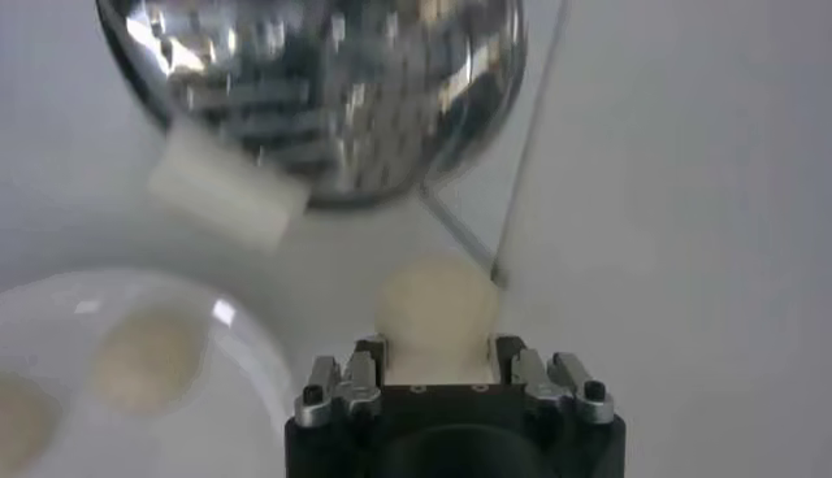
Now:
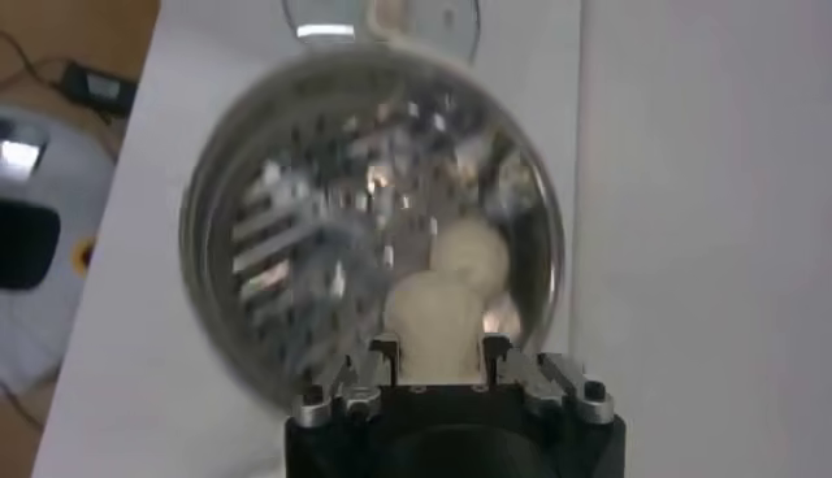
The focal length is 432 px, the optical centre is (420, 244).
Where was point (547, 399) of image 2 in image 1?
on the gripper
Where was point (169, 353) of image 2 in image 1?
[37, 109]
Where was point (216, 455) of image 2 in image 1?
[68, 240]
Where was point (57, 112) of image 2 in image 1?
out of view
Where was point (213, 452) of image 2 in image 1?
[65, 236]
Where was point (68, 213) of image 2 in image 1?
out of view
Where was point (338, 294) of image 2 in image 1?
[264, 53]
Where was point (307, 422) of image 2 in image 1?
on the gripper
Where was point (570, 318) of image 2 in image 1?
[497, 228]
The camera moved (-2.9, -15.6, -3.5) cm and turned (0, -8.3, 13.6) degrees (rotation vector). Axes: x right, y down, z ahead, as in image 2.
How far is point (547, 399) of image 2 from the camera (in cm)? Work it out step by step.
Match in image 1: it moves with the camera, so can't triangulate
Estimated depth ~ 14.9 cm
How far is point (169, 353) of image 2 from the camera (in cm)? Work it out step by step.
Match in image 1: (37, 109)
Lens distortion: small
Corrected for the turn = (37, 109) rotated by (0, 8.3, -13.6) degrees = (119, 200)
Shift in y = 200 - 353 = -153 px
Pixels from centre = 200 - 244 = -44 px
Depth = (focal length * move down - pixels from centre * move ahead) / shift = (432 * (-15.6) - (-44) * (-3.5)) / (-153) = (-6739.2 - 154) / (-153) = -6893.2 / (-153) = 45.1 cm
